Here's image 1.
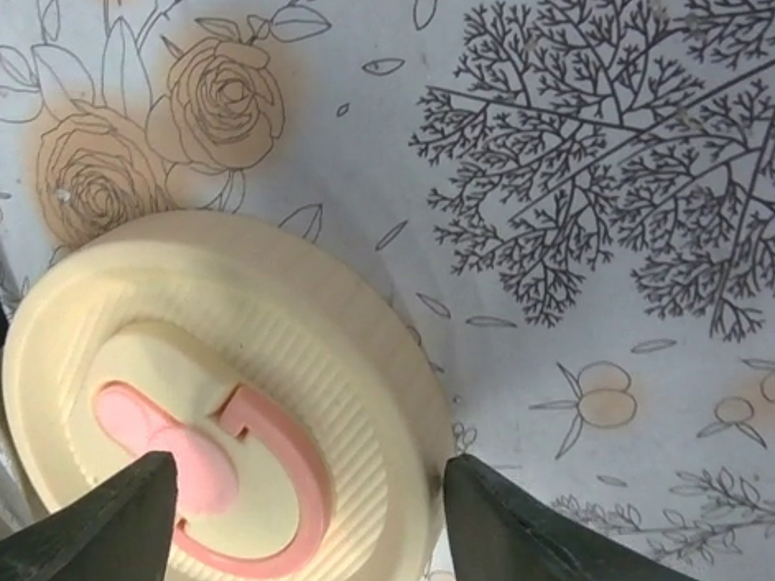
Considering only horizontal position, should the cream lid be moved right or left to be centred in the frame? right
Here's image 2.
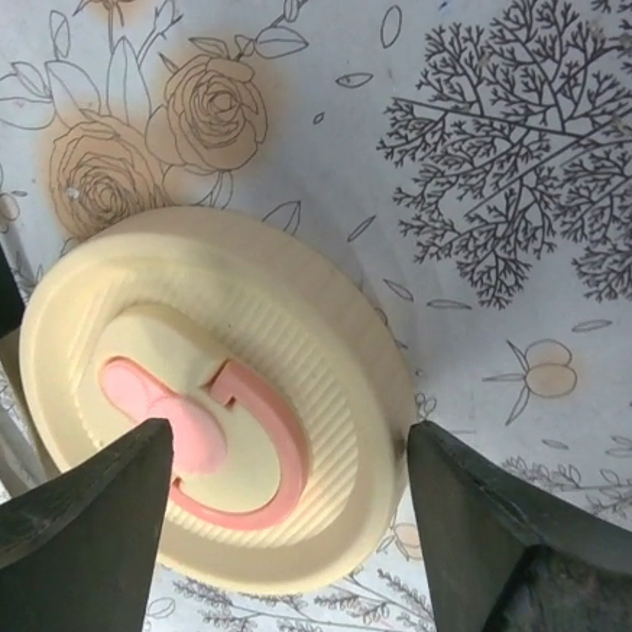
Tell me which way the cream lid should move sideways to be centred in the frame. right
